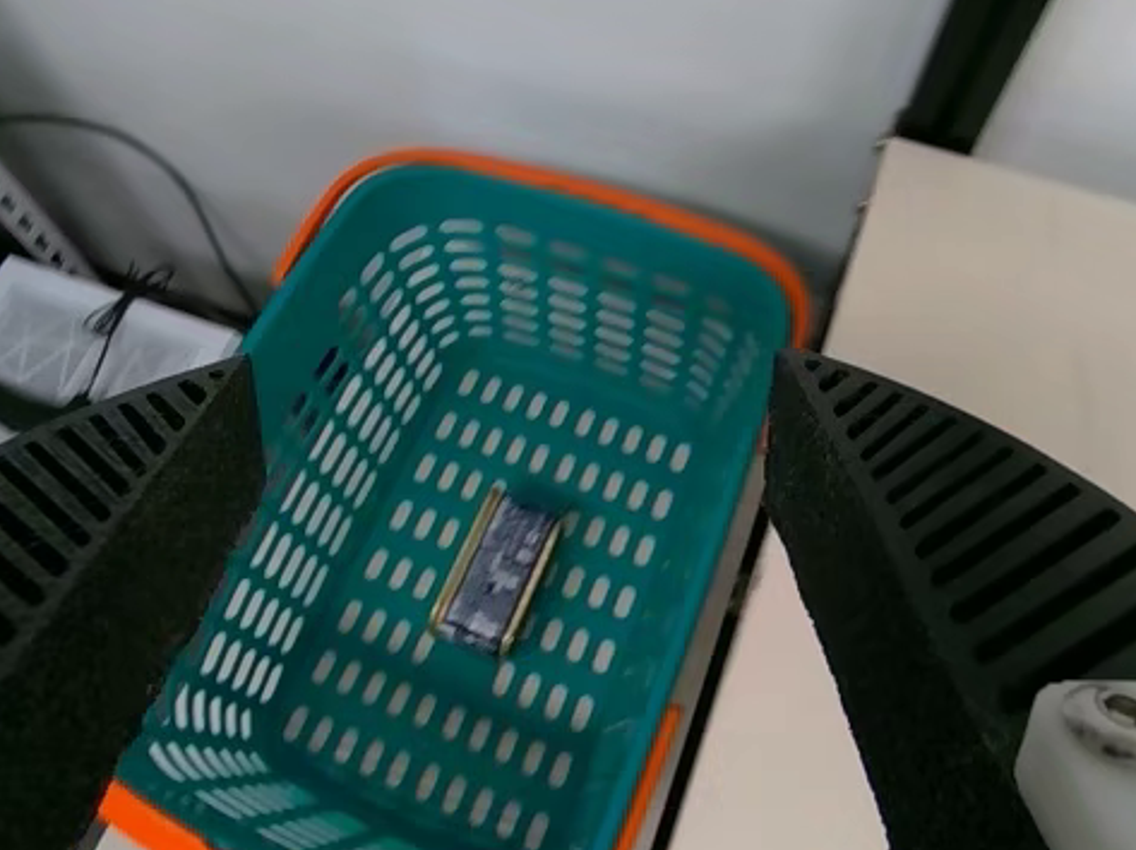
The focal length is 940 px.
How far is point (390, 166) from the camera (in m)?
0.557
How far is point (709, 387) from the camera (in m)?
0.623
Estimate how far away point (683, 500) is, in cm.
64.8
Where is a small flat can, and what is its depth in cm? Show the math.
Pixel: (493, 570)
Endpoints: (464, 645), (528, 505)
Span in the image = sqrt((528 - 464)**2 + (645 - 505)**2) = 154 px
True span ~ 9.5 cm
Distance = focal length * true span / span in the image = 940 * 9.5 / 154 = 58.0 cm
